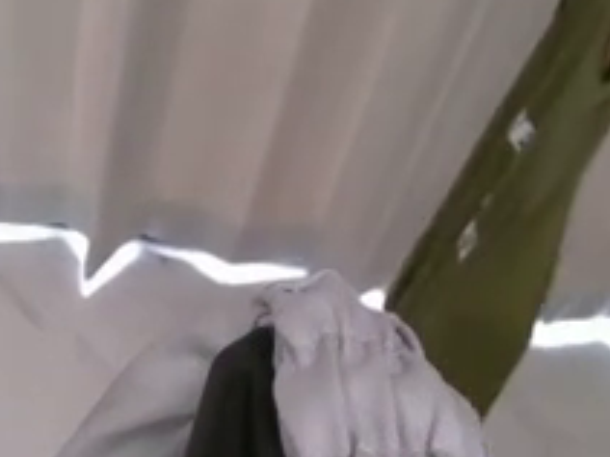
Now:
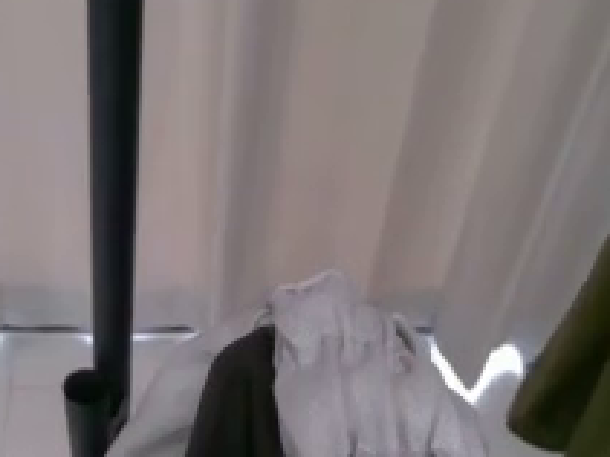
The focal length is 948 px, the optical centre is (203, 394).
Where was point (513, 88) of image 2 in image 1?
[400, 27]
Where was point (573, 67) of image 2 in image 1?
[457, 15]
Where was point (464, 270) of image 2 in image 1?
[339, 207]
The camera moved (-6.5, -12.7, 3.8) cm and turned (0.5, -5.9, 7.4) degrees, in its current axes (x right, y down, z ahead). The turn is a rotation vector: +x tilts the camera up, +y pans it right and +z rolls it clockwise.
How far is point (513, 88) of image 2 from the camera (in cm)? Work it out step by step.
Match in image 1: (400, 27)
Lens distortion: small
With the camera's turn undone = (400, 27) rotated by (-0.5, 5.9, -7.4) degrees = (453, -2)
Parallax in y = -2 - 88 = -90 px
Pixels from centre = -2 - 394 = -396 px
Depth = (focal length · move down - pixels from centre · move ahead) / parallax = (948 · (-12.7) - (-396) · 3.8) / (-90) = (-12039.6 - (-1504.8)) / (-90) = -10534.8 / (-90) = 117.1 cm
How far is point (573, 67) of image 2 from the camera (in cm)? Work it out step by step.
Match in image 1: (457, 15)
Lens distortion: small
With the camera's turn undone = (457, 15) rotated by (-0.5, 5.9, -7.4) degrees = (511, -24)
Parallax in y = -24 - 67 = -91 px
Pixels from centre = -24 - 394 = -418 px
Depth = (focal length · move down - pixels from centre · move ahead) / parallax = (948 · (-12.7) - (-418) · 3.8) / (-91) = (-12039.6 - (-1588.4)) / (-91) = -10451.2 / (-91) = 114.8 cm
